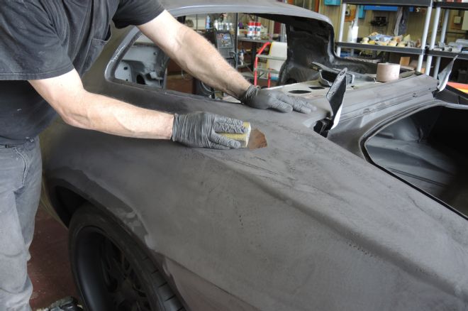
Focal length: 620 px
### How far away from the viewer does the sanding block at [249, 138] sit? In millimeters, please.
1572 millimeters

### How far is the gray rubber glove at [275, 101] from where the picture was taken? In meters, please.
1.728 meters

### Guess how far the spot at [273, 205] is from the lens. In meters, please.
1.387 meters

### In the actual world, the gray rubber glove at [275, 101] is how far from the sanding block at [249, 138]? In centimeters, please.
20.4 centimeters

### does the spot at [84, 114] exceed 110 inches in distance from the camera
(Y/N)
N

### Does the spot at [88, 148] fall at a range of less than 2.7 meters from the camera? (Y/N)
Y

